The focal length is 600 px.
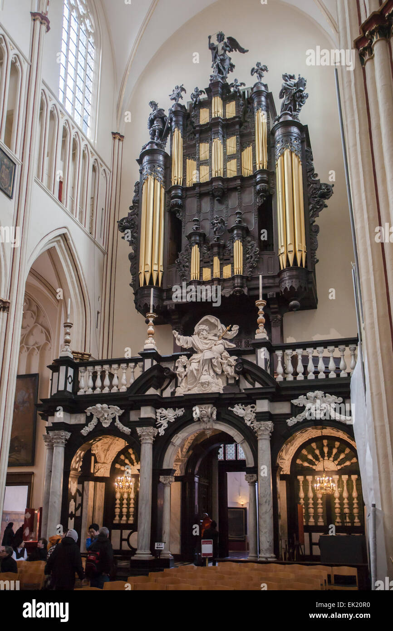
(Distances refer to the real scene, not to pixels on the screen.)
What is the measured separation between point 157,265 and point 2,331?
4493 mm

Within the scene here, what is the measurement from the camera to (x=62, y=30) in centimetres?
1741

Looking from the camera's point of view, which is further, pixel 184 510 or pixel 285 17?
pixel 285 17

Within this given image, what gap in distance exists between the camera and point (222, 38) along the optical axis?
1803 centimetres

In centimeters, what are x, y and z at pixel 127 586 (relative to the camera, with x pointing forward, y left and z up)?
(655, 75, -294)

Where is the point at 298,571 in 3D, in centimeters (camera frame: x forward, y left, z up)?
(766, -130, -326)

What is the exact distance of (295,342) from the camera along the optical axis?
11664 millimetres

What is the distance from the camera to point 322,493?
12.2 meters

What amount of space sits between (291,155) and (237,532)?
11371mm

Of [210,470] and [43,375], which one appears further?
[43,375]

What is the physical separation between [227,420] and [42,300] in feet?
31.6

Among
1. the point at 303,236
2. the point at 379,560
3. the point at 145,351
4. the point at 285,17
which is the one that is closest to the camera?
the point at 379,560

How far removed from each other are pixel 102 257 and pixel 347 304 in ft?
25.2

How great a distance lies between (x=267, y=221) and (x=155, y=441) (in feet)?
23.3

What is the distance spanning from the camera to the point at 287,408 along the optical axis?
11.5 metres

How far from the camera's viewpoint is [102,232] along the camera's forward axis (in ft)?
62.0

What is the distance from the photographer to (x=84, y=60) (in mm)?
18984

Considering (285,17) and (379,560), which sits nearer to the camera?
(379,560)

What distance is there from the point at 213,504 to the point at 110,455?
2773mm

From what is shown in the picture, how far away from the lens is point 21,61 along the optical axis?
14.8 metres

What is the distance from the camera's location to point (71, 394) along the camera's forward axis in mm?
12805

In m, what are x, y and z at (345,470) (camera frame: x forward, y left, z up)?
(12.26, -3.03, -3.15)

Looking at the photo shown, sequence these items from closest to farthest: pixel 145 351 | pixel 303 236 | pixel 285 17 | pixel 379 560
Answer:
pixel 379 560, pixel 145 351, pixel 303 236, pixel 285 17
